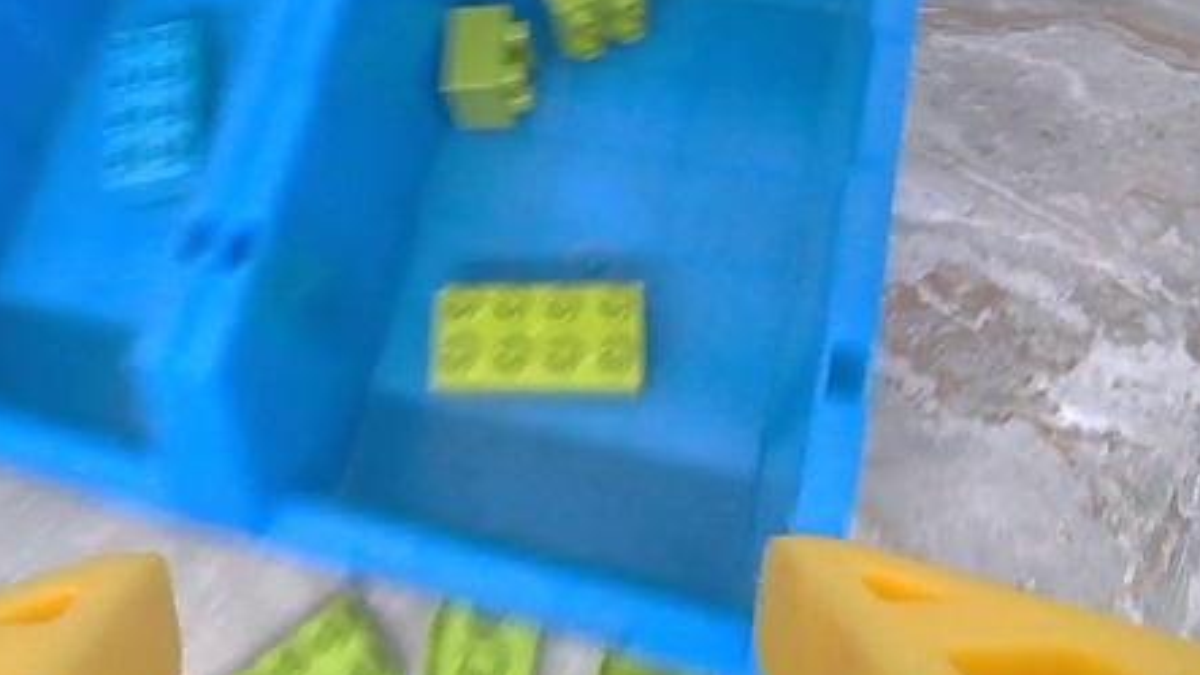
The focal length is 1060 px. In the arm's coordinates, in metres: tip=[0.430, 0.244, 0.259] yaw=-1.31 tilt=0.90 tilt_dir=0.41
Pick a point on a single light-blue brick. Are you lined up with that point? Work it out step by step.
Single light-blue brick: at (153, 104)
Spot straight below the gripper: (613, 662)
Error right in the picture: about -0.151 m
Error up in the picture: about 0.190 m
Picture right, in the arm's axes = (cos(yaw), sin(yaw)) = (cos(-1.31), sin(-1.31)) = (0.258, -0.966)
Picture up, in the arm's axes = (-sin(yaw), cos(yaw)) = (0.966, 0.258)
Move = error right * picture right + error up * picture up = -0.151 * (0.258, -0.966) + 0.190 * (0.966, 0.258) = (0.145, 0.195) m
Goal = tip + move = (0.430, 0.244) + (0.145, 0.195) = (0.575, 0.439) m
Distance to move = sqrt(0.145^2 + 0.195^2) = 0.243 m
Lined up (within 0.02 m)? 0.243 >= 0.02, so no
